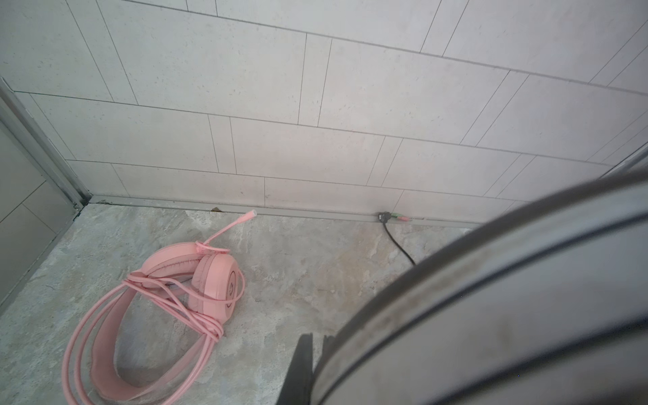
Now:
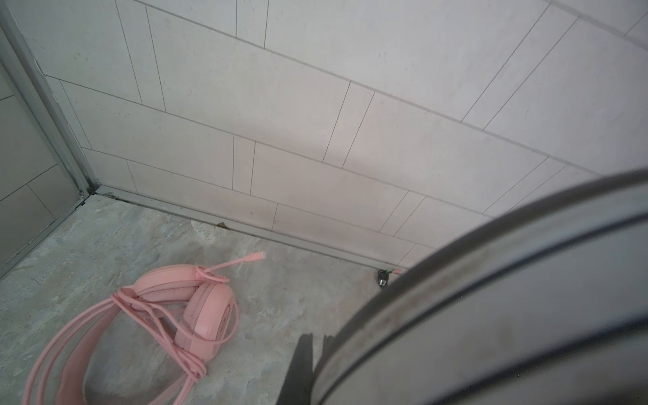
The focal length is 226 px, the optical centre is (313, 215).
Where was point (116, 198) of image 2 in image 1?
[110, 204]
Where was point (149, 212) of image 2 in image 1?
[144, 210]
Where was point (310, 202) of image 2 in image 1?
[295, 169]
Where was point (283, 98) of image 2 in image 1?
[246, 65]
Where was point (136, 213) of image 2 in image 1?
[132, 213]
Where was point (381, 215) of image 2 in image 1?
[365, 168]
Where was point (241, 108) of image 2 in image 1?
[209, 85]
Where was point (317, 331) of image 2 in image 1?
[322, 284]
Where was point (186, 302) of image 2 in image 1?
[192, 273]
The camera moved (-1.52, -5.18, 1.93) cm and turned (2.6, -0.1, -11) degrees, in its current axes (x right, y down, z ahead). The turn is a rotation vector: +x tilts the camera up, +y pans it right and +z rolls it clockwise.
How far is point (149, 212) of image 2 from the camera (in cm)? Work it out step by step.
Match in image 1: (144, 210)
Lens distortion: small
Without the rotation = (144, 210) rotated by (-2.6, 0.1, 11) degrees = (148, 188)
Shift in y = 188 − 212 = -24 px
Pixels from centre = 188 − 215 = -27 px
Depth = (focal length × move down − pixels from centre × move ahead) ÷ shift = (226 × (-5.18) − (-27) × 1.93) ÷ (-24) = (-1170.68 − (-52.11)) ÷ (-24) = -1118.57 ÷ (-24) = 46.6 cm
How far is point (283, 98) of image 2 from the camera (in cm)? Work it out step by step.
Match in image 1: (246, 65)
Lens distortion: small, but non-square pixels can throw off triangulation
Estimated depth ≈ 34.0 cm
